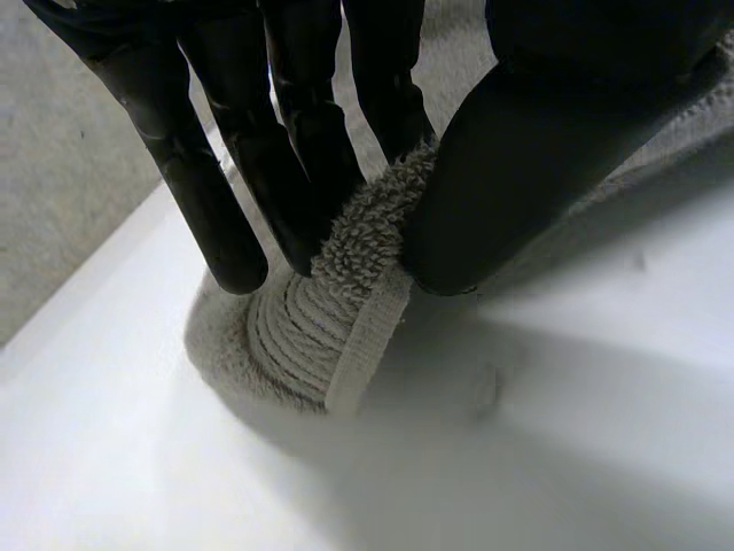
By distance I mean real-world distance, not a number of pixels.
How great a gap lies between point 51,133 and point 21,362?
262 mm

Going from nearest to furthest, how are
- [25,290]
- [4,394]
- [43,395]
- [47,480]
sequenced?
[47,480], [43,395], [4,394], [25,290]

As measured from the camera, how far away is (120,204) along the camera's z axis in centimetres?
56.8

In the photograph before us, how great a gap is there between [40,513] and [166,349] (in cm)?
10.3

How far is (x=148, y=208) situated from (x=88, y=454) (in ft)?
1.191

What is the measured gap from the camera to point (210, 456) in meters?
0.195

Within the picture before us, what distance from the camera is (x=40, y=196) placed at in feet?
1.688

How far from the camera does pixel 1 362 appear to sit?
470 millimetres

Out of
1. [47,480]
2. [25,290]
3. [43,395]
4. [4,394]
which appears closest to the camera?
[47,480]

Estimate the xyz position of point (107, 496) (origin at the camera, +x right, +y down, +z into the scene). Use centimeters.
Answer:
(-12.6, 10.5, 21.6)

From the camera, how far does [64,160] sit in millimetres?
524

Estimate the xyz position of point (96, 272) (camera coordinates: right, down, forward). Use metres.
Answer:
(-0.297, -0.007, 0.490)

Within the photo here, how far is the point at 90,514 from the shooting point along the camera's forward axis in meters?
0.213

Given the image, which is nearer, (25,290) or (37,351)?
(37,351)

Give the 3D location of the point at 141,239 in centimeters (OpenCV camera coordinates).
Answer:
(-23.8, -4.2, 47.1)

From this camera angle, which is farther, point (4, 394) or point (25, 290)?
point (25, 290)

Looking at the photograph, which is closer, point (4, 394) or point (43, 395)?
point (43, 395)

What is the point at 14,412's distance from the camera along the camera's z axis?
358 mm

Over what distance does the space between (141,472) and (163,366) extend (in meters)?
0.069

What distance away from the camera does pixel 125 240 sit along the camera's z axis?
0.509 m

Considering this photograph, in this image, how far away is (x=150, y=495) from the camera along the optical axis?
0.200 m

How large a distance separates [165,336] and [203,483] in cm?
13.1
